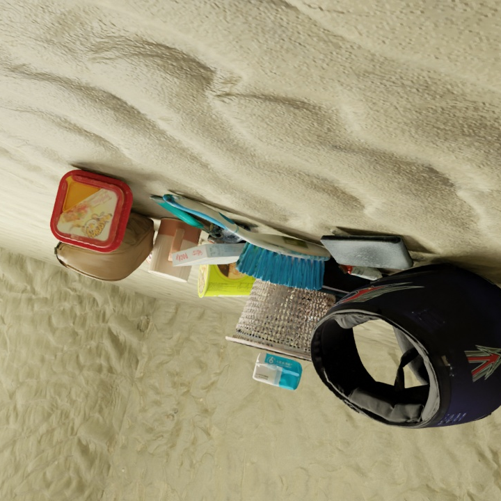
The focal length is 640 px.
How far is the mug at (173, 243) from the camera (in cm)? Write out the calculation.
Edges: (181, 221), (165, 277)
True span ≈ 11.0 cm
Span in the image = √((181 − 165)² + (277 − 221)²) = 58 px
Distance = focal length × true span / span in the image = 640 × 11.0 / 58 = 121.4 cm
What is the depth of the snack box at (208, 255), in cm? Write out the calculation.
Edges: (171, 255), (242, 252)
True span ≈ 13.0 cm
Span in the image = √((242 − 171)² + (255 − 252)²) = 71 px
Distance = focal length × true span / span in the image = 640 × 13.0 / 71 = 117.2 cm
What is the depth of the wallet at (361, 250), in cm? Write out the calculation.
Edges: (329, 252), (409, 252)
True span ≈ 11.9 cm
Span in the image = 409 − 329 = 80 px
Distance = focal length × true span / span in the image = 640 × 11.9 / 80 = 95.2 cm
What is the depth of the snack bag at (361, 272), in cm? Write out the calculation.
Edges: (339, 267), (382, 274)
True span ≈ 7.7 cm
Span in the image = √((382 − 339)² + (274 − 267)²) = 44 px
Distance = focal length × true span / span in the image = 640 × 7.7 / 44 = 112.0 cm
